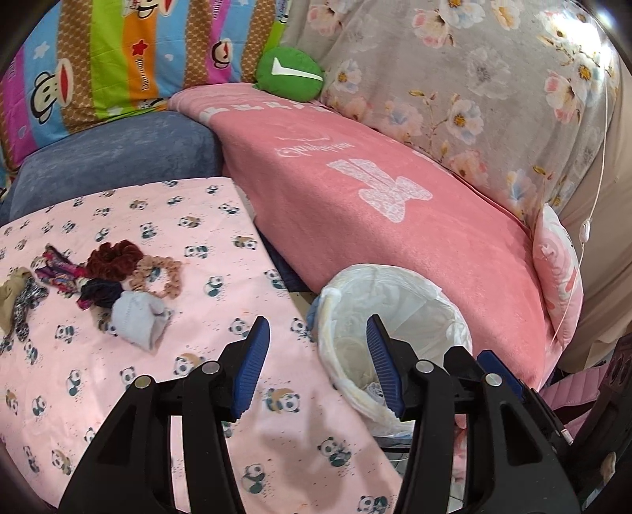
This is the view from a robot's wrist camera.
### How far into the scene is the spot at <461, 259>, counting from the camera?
Approximately 0.442 m

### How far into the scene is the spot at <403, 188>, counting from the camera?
Approximately 0.580 m

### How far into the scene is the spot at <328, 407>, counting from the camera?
Approximately 0.223 m

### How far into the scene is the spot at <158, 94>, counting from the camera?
Approximately 0.673 m

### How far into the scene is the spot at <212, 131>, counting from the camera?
Approximately 0.662 m

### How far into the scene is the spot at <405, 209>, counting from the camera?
Approximately 0.498 m

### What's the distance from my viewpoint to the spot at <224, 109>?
Approximately 0.662 m

